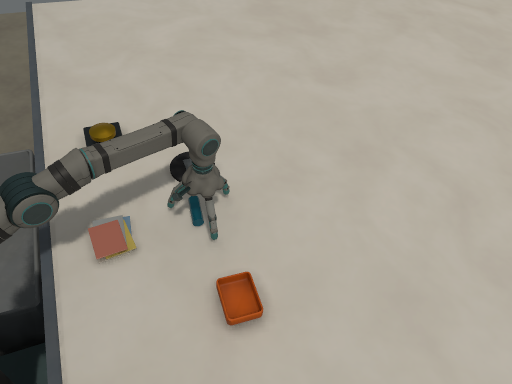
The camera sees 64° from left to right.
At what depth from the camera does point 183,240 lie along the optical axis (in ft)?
4.10

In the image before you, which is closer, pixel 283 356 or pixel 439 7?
pixel 283 356

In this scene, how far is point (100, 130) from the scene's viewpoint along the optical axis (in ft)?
4.76

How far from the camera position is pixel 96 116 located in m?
1.62

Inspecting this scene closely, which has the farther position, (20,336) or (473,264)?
(20,336)

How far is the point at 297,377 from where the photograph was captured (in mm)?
1002

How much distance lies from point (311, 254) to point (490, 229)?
0.64 meters

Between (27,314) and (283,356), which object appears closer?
(283,356)

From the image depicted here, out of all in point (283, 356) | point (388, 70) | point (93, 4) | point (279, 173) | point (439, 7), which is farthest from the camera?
point (439, 7)

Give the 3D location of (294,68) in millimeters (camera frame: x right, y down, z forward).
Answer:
(186, -598, 1981)

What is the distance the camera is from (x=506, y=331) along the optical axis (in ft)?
3.71

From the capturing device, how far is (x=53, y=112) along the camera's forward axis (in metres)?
1.61

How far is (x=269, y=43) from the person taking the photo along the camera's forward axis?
2.13 meters

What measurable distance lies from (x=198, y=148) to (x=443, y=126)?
1.21m

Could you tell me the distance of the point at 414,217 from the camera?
138.8 cm

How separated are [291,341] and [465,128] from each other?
4.117 feet

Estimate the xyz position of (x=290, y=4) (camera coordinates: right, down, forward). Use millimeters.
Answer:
(209, -1137, 2479)

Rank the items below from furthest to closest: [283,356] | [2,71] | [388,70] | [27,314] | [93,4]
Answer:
[2,71] → [93,4] → [388,70] → [27,314] → [283,356]

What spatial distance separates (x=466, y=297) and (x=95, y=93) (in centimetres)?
156.8

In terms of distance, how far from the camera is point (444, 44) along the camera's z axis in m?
2.28

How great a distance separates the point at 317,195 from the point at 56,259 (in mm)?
844

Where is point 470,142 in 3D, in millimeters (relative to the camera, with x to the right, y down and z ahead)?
(889, -205, 1694)

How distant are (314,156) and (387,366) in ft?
2.58
